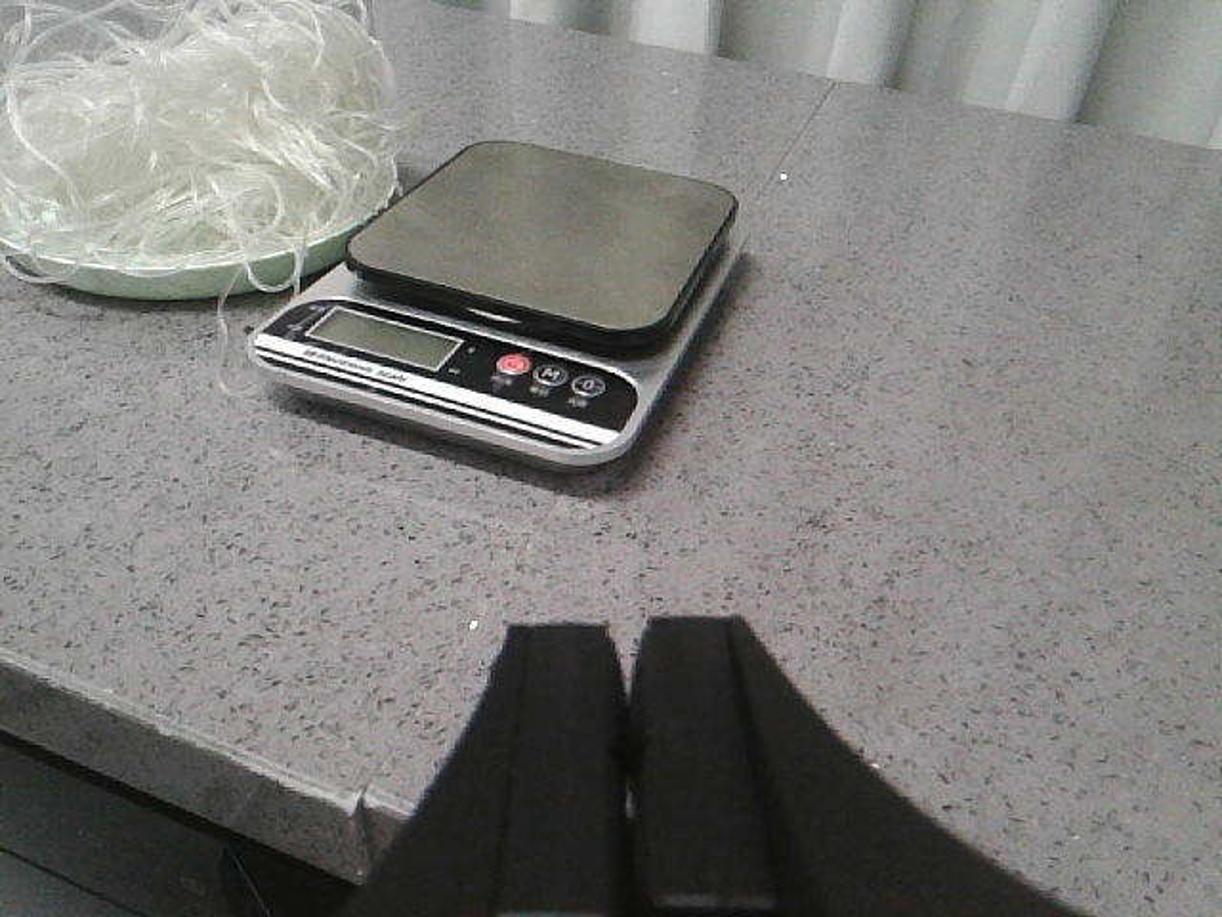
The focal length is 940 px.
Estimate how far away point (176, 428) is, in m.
0.337
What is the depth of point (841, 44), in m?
0.711
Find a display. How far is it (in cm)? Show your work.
Pixel: (392, 341)
Endpoints: (317, 321), (452, 357)
Size in pixels = √((452 - 317)² + (357 - 321)²) = 140 px
Physical size ≈ 5.5 cm
Distance = focal length · physical size / size in pixels = 940 · 5.5 / 140 = 36.9 cm
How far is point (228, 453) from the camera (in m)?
0.329
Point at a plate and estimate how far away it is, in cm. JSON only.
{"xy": [132, 277], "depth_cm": 38.5}
